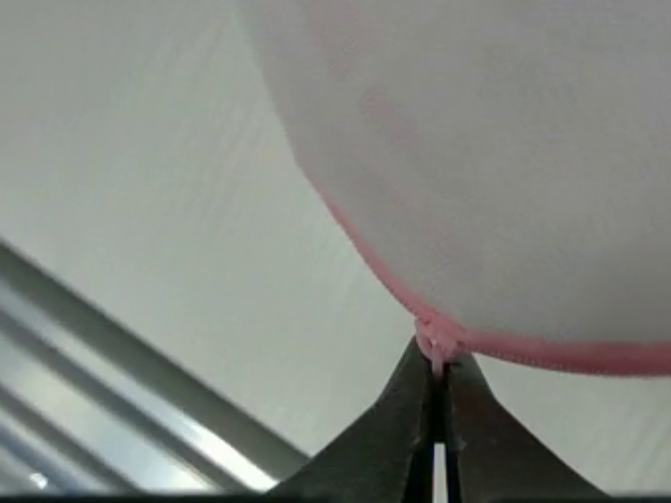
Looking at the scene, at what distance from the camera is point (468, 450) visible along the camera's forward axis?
0.294 ft

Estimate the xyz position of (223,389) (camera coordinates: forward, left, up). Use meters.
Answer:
(0.268, 0.037, -0.047)

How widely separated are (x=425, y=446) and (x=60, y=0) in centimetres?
22.2

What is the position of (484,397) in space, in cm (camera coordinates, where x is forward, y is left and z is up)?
(11.1, -2.2, -2.1)

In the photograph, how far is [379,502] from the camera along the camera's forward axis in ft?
0.25

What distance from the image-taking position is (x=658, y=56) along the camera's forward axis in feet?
0.61

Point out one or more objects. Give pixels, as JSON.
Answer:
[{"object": "small pink nub", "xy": [439, 336]}]

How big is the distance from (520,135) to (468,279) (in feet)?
0.15

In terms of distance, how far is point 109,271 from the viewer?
27.9 centimetres

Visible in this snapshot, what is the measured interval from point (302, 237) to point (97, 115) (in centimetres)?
8.3

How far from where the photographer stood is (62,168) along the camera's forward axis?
0.28 metres

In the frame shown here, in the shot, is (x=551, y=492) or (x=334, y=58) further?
(x=334, y=58)

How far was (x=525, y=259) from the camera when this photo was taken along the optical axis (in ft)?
0.71

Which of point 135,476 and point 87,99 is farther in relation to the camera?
point 135,476

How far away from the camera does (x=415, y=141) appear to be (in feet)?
0.73

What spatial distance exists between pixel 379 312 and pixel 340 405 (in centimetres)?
3.5

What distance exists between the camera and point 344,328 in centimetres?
24.1

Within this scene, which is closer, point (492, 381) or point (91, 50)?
point (492, 381)
